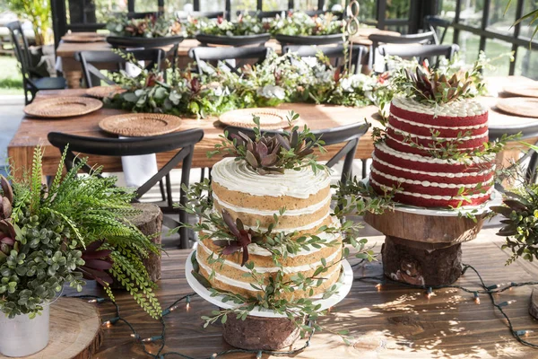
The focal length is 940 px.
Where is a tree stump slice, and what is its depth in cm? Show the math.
Position in the image: (425, 227)
Edges: (364, 220), (479, 231)
Apparent size = sqrt((479 - 364)^2 + (231 - 220)^2) = 116 px
Physical size ≈ 23.8 cm
Distance from the camera = focal length * physical size / apparent size = 940 * 23.8 / 116 = 192.9 cm
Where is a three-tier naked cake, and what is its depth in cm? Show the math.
Position in the image: (261, 215)
Edges: (203, 239), (340, 235)
Apparent size = sqrt((340 - 203)^2 + (239 - 235)^2) = 137 px
Physical size ≈ 24.8 cm
Distance from the camera = focal length * physical size / apparent size = 940 * 24.8 / 137 = 170.2 cm
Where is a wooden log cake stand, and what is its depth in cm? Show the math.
Position in the image: (423, 245)
Edges: (384, 244), (474, 238)
Apparent size = sqrt((474 - 384)^2 + (244 - 238)^2) = 90 px
Physical size ≈ 19.4 cm
Distance from the camera = focal length * physical size / apparent size = 940 * 19.4 / 90 = 202.6 cm
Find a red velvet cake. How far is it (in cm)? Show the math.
Position in the image: (429, 168)
Edges: (375, 150), (493, 158)
Apparent size = sqrt((493 - 375)^2 + (158 - 150)^2) = 118 px
Physical size ≈ 24.4 cm
Distance from the camera = focal length * physical size / apparent size = 940 * 24.4 / 118 = 194.4 cm
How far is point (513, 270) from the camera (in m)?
2.154
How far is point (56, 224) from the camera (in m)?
1.652
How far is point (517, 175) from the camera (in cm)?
191.7
